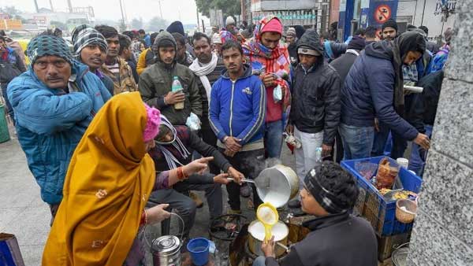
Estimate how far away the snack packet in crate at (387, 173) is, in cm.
277.9
